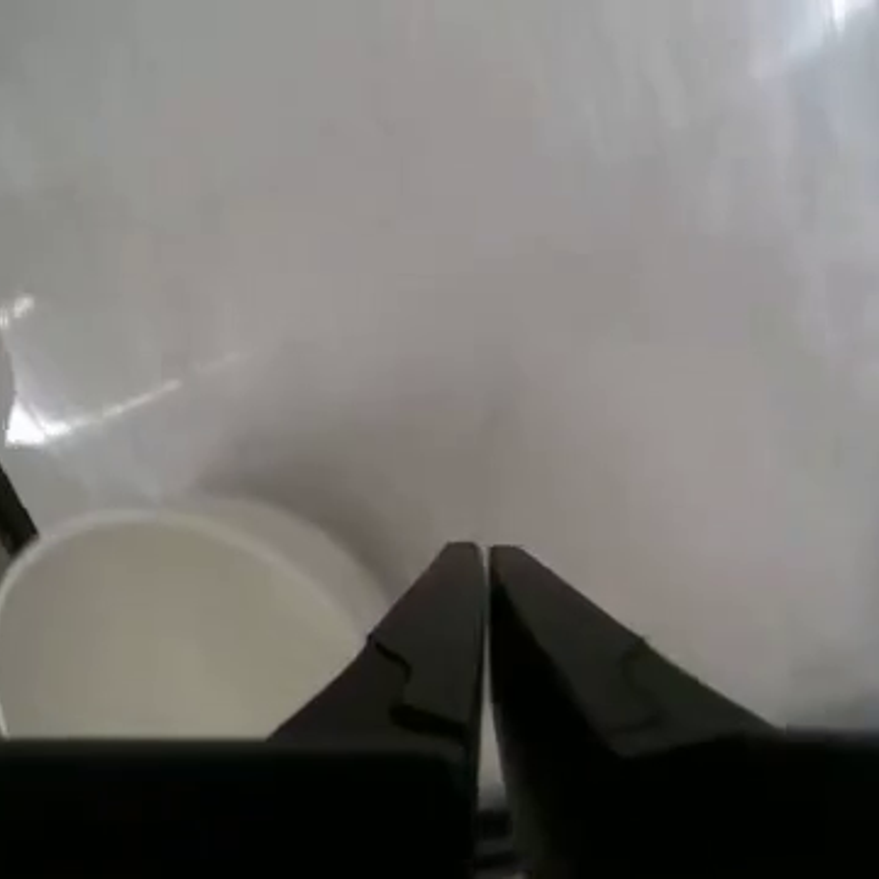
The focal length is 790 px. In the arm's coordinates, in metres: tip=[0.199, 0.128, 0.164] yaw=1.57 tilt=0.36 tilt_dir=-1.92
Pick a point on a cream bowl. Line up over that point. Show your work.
Cream bowl: pixel (164, 621)
Where the gripper would land: (595, 407)
Error right in the image ≈ -0.156 m
Error up in the image ≈ -0.094 m
Image right, in the arm's axes = (cos(yaw), sin(yaw)) = (cos(1.57), sin(1.57)) = (0.001, 1.000)
Image up, in the arm's axes = (-sin(yaw), cos(yaw)) = (-1.000, 0.001)
Move = error right * image right + error up * image up = -0.156 * (0.001, 1.000) + (-0.094) * (-1.000, 0.001) = (0.094, -0.156) m
New position = tip + move = (0.199, 0.128) + (0.094, -0.156) = (0.293, -0.028) m
Distance to move = sqrt(0.094^2 + (-0.156)^2) = 0.182 m
Already lined up (within 0.02 m)? 0.182 >= 0.02, so no
